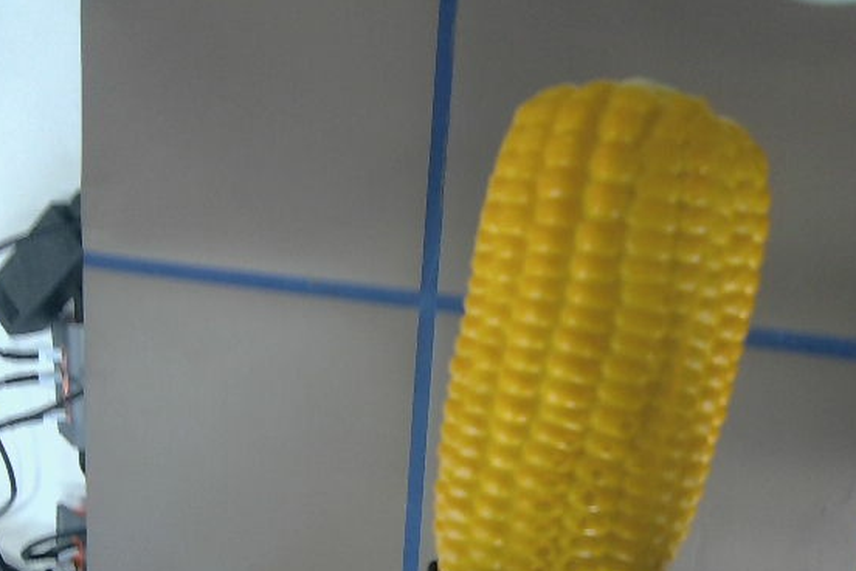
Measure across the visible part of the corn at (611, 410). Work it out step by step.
True span ≈ 4.9 cm
Endpoints: (449, 377), (718, 432)
Span in the image = √((718 - 449)² + (432 - 377)²) = 275 px
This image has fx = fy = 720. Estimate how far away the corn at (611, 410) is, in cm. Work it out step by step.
Distance from the camera = focal length · true span / span in the image = 720 · 4.9 / 275 = 12.8 cm
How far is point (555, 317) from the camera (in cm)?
12.1
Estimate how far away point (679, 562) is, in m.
0.37
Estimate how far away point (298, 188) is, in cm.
40.3
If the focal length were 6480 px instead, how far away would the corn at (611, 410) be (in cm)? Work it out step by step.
Distance from the camera = focal length · true span / span in the image = 6480 · 4.9 / 275 = 115.5 cm
